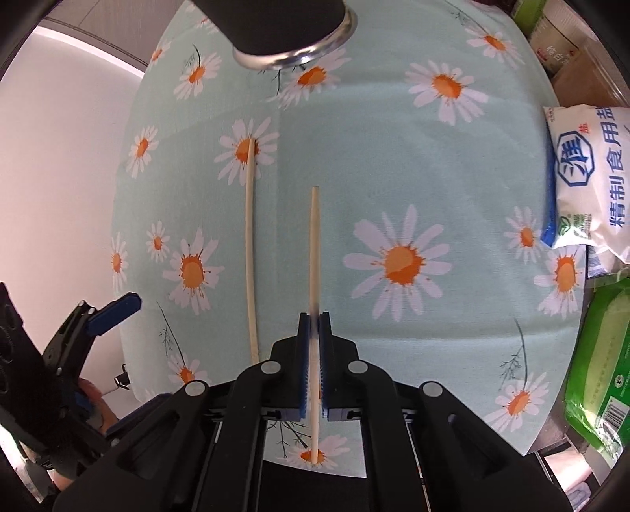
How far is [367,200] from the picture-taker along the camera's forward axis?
13.9cm

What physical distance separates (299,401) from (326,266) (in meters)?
0.092

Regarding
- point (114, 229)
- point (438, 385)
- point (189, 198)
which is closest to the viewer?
point (438, 385)

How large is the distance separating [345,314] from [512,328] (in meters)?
0.119

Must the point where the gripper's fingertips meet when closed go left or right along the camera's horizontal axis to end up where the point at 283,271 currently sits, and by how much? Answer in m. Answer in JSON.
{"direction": "left", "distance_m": 0.020}

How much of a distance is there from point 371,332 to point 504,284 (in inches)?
3.69

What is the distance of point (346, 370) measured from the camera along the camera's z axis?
7.7 centimetres

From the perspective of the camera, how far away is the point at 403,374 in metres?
0.138

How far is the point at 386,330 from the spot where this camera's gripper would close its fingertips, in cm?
4.6

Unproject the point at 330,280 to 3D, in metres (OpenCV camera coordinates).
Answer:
(0.011, 0.012, 0.148)

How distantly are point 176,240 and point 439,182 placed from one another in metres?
0.201

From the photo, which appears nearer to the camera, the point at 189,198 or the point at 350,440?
the point at 350,440

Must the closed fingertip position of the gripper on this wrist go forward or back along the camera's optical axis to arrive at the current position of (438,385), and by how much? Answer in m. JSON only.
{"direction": "back", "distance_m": 0.064}

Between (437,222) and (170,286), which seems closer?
(437,222)

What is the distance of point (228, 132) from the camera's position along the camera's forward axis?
6.42 inches

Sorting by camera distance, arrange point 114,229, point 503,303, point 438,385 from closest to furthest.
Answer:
point 438,385, point 503,303, point 114,229

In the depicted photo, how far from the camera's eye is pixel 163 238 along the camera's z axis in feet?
0.610

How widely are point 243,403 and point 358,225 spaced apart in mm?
113

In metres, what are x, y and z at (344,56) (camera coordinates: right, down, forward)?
(0.025, -0.158, 0.135)

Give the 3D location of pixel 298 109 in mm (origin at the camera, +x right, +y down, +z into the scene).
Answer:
(-10, -108, 147)

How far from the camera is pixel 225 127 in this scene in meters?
0.164

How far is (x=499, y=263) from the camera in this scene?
0.118 metres

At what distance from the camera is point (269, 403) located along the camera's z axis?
2.64 inches

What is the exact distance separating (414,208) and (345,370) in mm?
101

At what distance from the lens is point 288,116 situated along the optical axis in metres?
0.149

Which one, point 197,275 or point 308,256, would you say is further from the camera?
point 197,275

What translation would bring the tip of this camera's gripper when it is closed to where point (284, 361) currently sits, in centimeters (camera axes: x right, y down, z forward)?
(-1.1, 0.1, -4.4)
